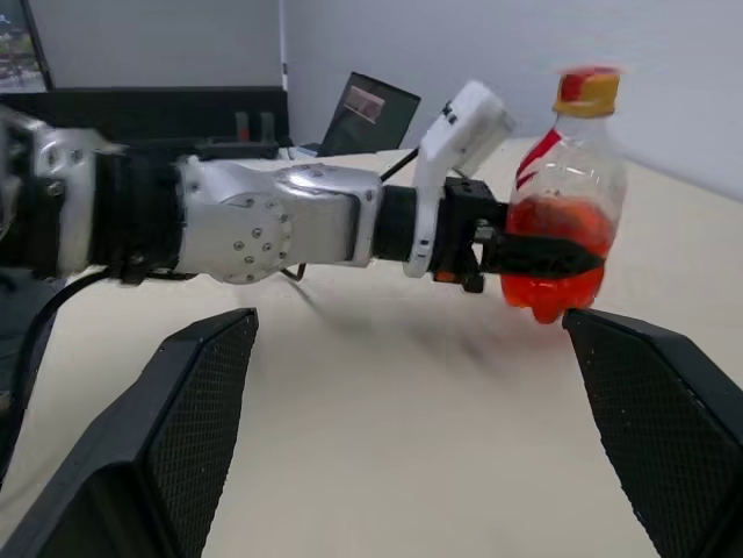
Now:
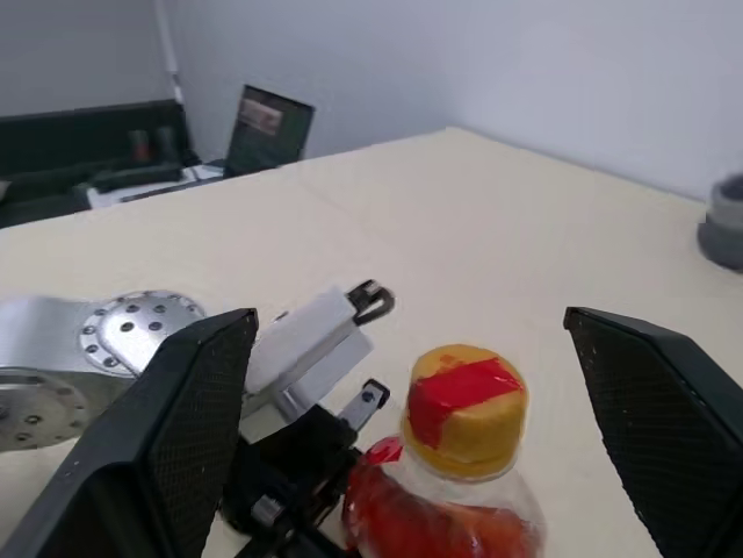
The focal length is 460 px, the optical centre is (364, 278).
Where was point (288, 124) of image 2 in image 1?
[389, 113]
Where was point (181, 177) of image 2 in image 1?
[276, 156]
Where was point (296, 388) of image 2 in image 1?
moved
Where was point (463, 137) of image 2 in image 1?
hidden
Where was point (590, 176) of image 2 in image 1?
[721, 200]
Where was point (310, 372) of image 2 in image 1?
moved
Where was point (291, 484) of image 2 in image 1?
moved
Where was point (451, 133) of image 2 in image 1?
hidden
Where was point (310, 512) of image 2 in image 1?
moved
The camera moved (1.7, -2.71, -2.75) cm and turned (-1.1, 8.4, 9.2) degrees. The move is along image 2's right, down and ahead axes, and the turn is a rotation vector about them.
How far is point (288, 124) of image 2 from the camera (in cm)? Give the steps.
In image 1: (389, 113)
Lens distortion: small
With the camera's turn undone = (389, 113) rotated by (1.1, -8.4, -9.2) degrees = (294, 105)
Disparity in y = 105 - 124 = -19 px
Pixels from centre = 105 - 278 = -173 px
Depth = (focal length × move down - pixels from centre × move ahead) / disparity = (460 × (-2.71) - (-173) × (-2.75)) / (-19) = (-1246.6 - 475.75) / (-19) = -1722.35 / (-19) = 90.6 cm
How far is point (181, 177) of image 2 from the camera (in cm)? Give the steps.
In image 1: (276, 156)
Lens distortion: small
With the camera's turn undone = (276, 156) rotated by (1.1, -8.4, -9.2) degrees = (183, 163)
Disparity in y = 163 - 177 = -14 px
Pixels from centre = 163 - 278 = -115 px
Depth = (focal length × move down - pixels from centre × move ahead) / disparity = (460 × (-2.71) - (-115) × (-2.75)) / (-14) = (-1246.6 - 316.25) / (-14) = -1562.85 / (-14) = 111.6 cm
